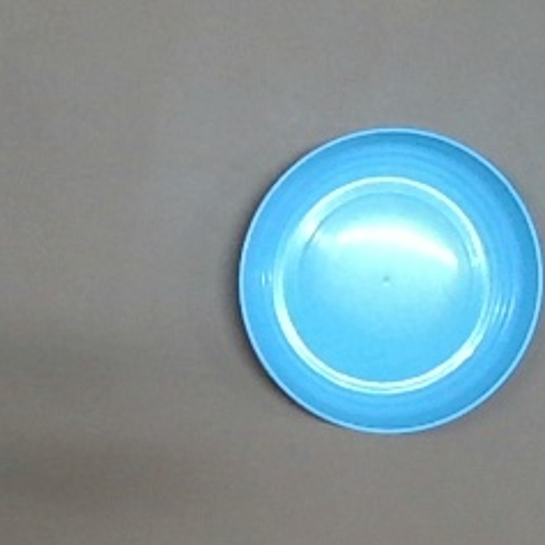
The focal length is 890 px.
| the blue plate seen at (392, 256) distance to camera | 0.590 m |
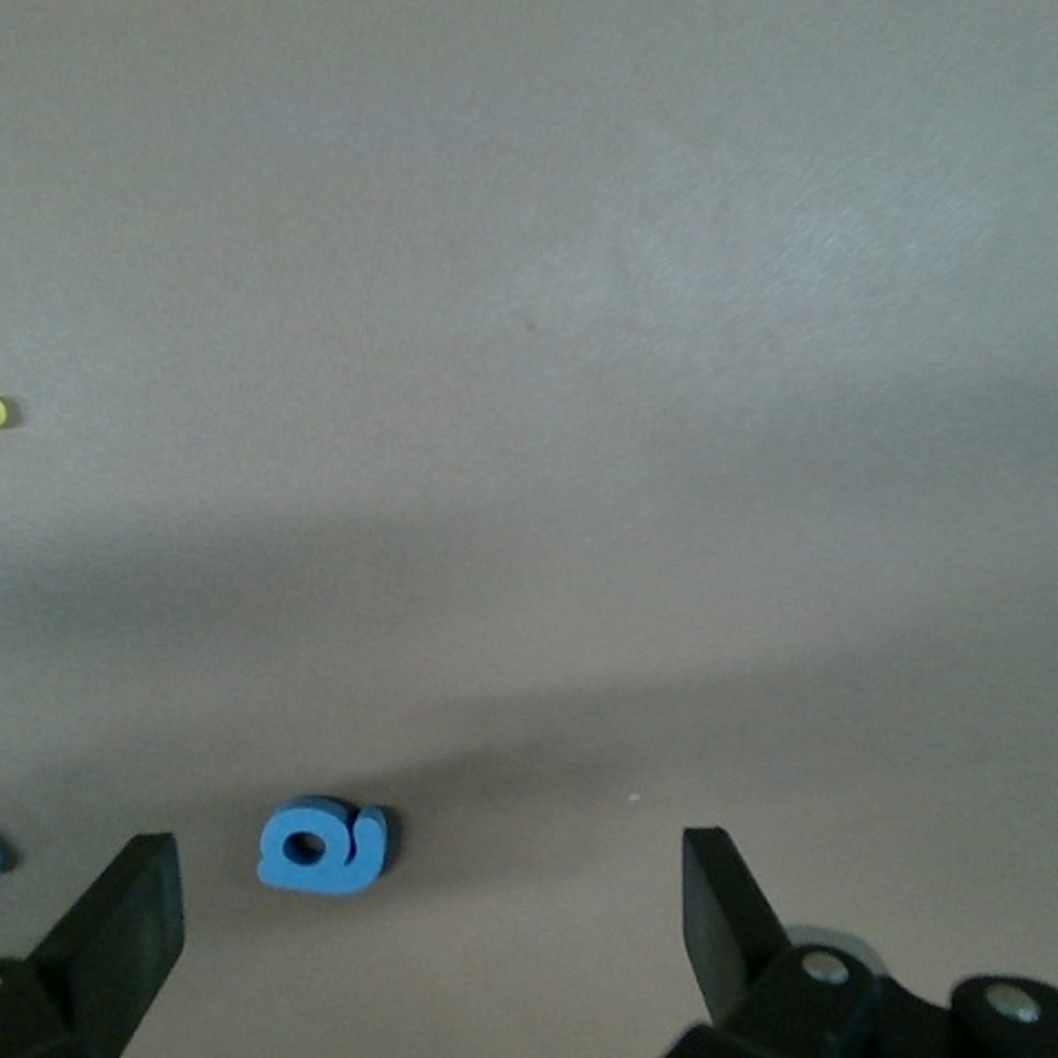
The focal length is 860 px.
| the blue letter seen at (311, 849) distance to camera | 0.234 m |
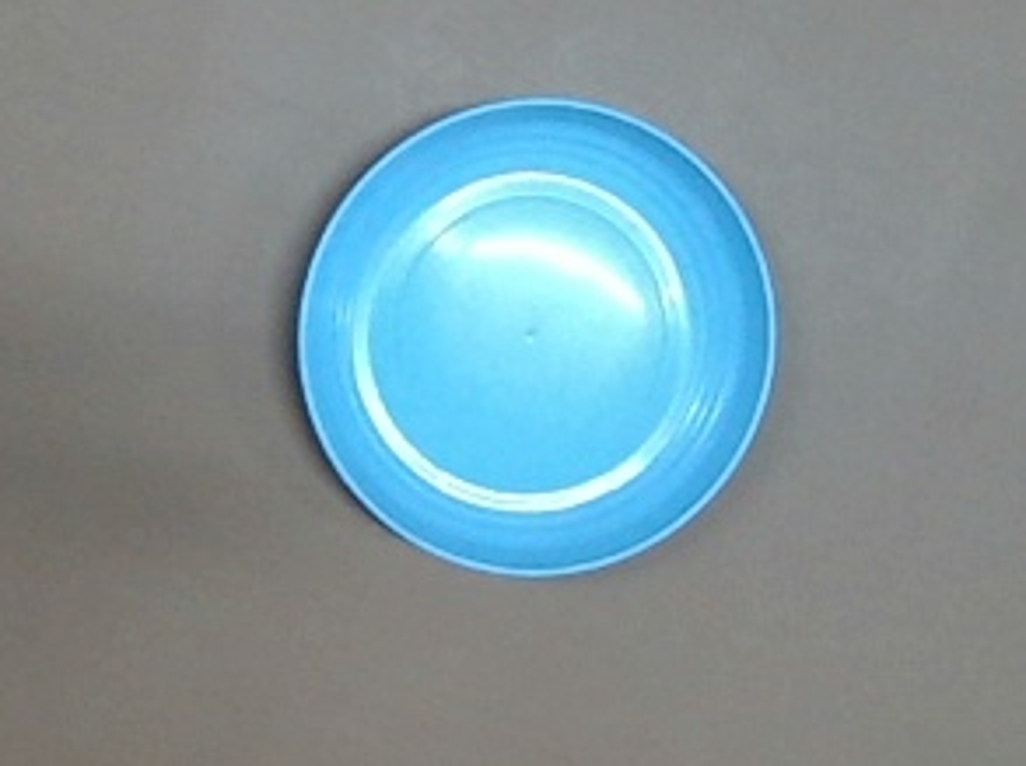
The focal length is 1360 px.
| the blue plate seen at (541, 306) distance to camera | 0.572 m |
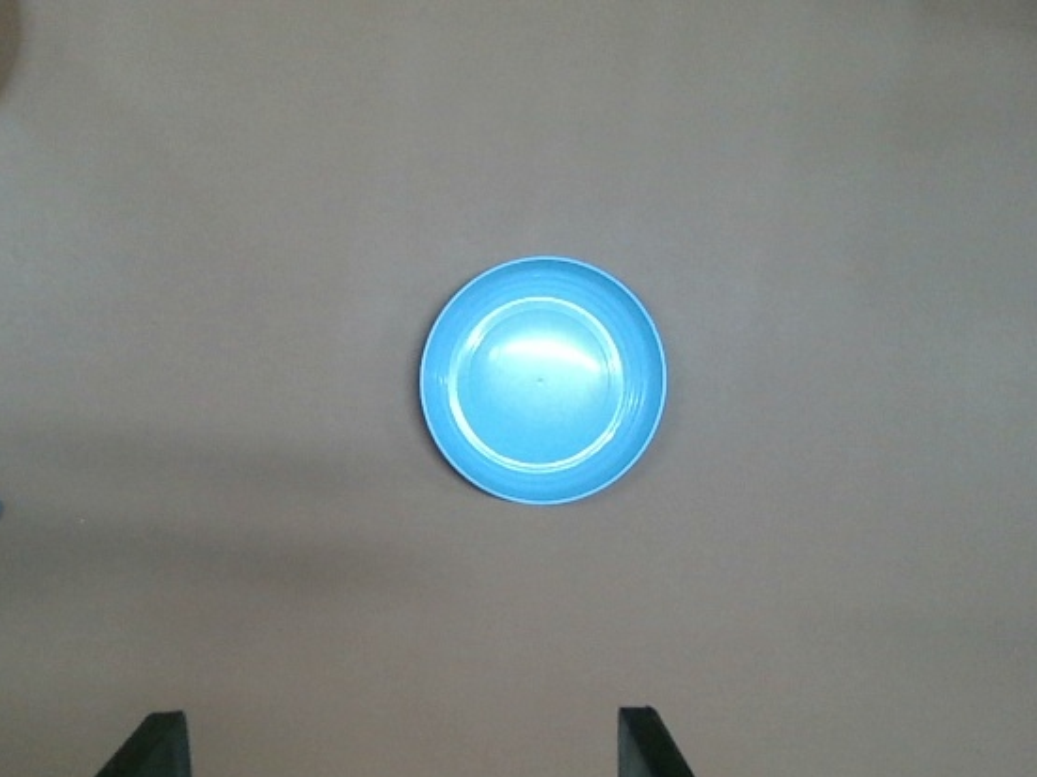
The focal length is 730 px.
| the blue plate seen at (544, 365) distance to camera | 0.596 m |
